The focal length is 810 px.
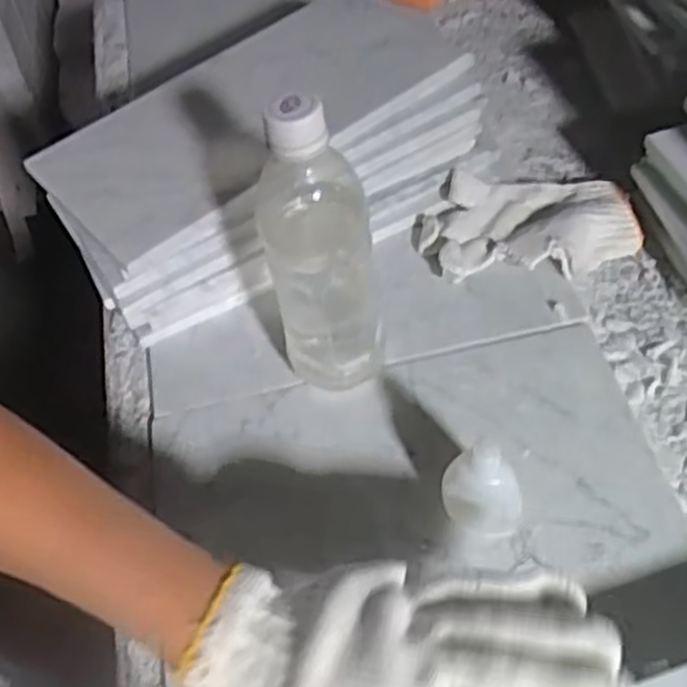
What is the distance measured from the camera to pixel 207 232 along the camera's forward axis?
1.819 feet

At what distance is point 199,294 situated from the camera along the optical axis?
584 millimetres

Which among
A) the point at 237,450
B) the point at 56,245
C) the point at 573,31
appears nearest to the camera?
the point at 237,450

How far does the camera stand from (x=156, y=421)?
0.546m

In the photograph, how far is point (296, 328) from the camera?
525 mm

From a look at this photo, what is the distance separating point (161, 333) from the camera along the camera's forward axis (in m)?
0.586

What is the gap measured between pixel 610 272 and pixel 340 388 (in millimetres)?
223

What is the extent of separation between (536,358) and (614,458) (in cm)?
8.6

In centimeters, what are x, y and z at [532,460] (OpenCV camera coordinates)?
(11.6, 7.2, 49.8)

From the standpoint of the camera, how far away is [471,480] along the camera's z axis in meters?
0.432

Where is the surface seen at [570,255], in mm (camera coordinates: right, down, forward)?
(163, -63, 580)

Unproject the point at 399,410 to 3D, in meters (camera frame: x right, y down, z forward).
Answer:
(0.037, 0.044, 0.531)

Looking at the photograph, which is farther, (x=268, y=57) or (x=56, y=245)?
(x=56, y=245)

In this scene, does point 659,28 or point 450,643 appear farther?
point 659,28

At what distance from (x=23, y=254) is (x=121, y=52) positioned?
93.7 centimetres

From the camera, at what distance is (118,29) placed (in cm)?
90.2

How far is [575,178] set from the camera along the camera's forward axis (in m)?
0.656

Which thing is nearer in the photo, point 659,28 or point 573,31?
point 659,28

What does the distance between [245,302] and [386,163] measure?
0.489ft

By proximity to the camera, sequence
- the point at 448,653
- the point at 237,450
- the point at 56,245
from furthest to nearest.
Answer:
the point at 56,245 > the point at 237,450 > the point at 448,653

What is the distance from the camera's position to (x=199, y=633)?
33.2 cm

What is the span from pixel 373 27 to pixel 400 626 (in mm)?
494

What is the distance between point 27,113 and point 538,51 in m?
1.348
